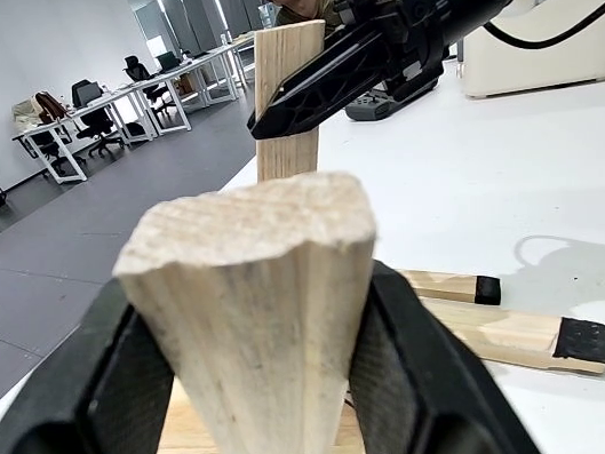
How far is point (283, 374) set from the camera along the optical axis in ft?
0.244

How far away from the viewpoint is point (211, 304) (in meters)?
0.062

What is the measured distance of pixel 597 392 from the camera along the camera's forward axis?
201mm

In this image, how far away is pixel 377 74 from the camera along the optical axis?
0.194 m

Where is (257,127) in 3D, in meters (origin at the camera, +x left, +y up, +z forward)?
(0.026, 0.058, 0.206)

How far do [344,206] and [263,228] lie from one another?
0.63 inches

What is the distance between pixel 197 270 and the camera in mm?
58

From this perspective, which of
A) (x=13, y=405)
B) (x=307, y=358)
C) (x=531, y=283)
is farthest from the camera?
(x=531, y=283)

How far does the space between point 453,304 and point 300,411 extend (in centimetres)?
22.2

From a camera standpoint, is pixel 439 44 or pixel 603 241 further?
pixel 603 241

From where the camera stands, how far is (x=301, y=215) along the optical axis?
6.5cm

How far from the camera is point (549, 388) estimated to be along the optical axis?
0.209 meters

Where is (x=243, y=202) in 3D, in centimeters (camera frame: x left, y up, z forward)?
(1.2, 0.5, 7.0)

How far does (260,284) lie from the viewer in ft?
0.196

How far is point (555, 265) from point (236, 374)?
30.9cm

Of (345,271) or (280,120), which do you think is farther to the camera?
(280,120)

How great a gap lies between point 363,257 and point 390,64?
162 mm

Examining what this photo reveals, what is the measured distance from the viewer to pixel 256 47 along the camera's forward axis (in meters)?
0.201

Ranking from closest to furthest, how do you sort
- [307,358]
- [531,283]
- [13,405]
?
1. [13,405]
2. [307,358]
3. [531,283]

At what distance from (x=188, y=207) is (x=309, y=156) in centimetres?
16.0

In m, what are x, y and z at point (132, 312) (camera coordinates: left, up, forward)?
(0.032, -0.016, 0.062)

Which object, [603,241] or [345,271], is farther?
[603,241]

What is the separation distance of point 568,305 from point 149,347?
0.291m
